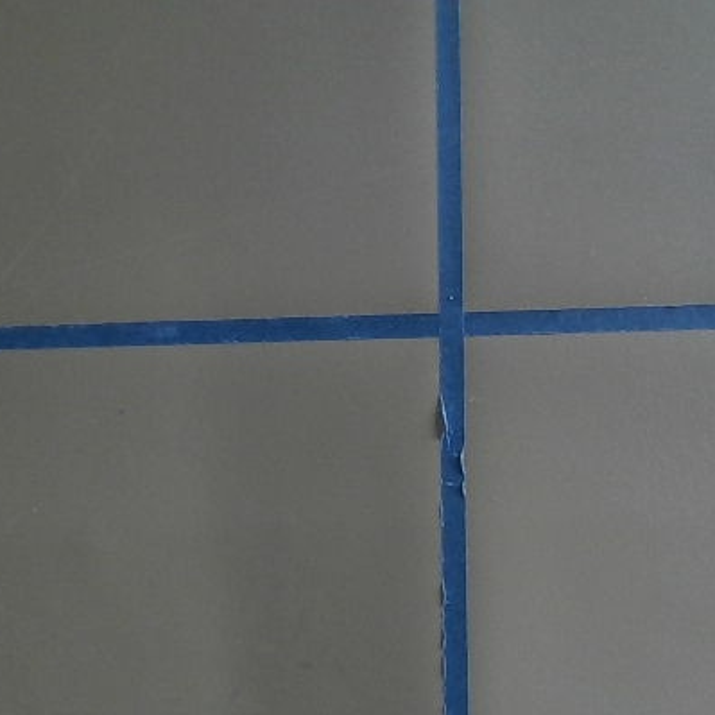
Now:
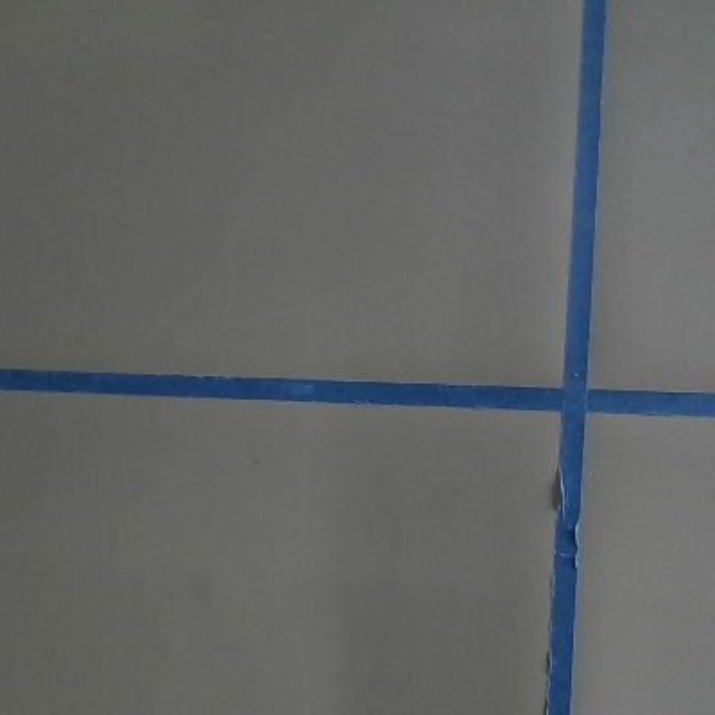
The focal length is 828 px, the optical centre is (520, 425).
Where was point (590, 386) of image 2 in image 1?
[467, 309]
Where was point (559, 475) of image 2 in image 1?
[441, 403]
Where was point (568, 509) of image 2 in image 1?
[452, 437]
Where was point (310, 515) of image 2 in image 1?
[184, 463]
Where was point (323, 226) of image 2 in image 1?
[173, 156]
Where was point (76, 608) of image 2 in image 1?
out of view
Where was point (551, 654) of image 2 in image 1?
[444, 585]
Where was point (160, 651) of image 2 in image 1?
[36, 617]
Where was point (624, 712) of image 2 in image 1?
[522, 636]
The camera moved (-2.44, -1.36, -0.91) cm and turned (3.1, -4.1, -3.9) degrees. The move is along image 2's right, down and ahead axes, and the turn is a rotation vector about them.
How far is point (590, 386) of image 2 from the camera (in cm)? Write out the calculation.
In image 1: (467, 309)
Lens distortion: small
Without the rotation = (467, 309) rotated by (-3.1, 4.1, 3.9) degrees = (533, 353)
Disparity in x = 533 − 590 = -57 px
Pixels from centre = 533 − 520 = 13 px
Depth = (focal length × move right − pixels from centre × move ahead) ÷ disparity = (828 × (-2.44) − 13 × (-0.91)) ÷ (-57) = (-2020.32 − (-11.83)) ÷ (-57) = -2008.49 ÷ (-57) = 35.2 cm
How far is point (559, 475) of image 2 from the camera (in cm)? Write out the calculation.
In image 1: (441, 403)
Lens distortion: small
Without the rotation = (441, 403) rotated by (-3.1, 4.1, 3.9) degrees = (501, 445)
Disparity in x = 501 − 559 = -58 px
Pixels from centre = 501 − 520 = -19 px
Depth = (focal length × move right − pixels from centre × move ahead) ÷ disparity = (828 × (-2.44) − (-19) × (-0.91)) ÷ (-58) = (-2020.32 − 17.29) ÷ (-58) = -2037.61 ÷ (-58) = 35.1 cm
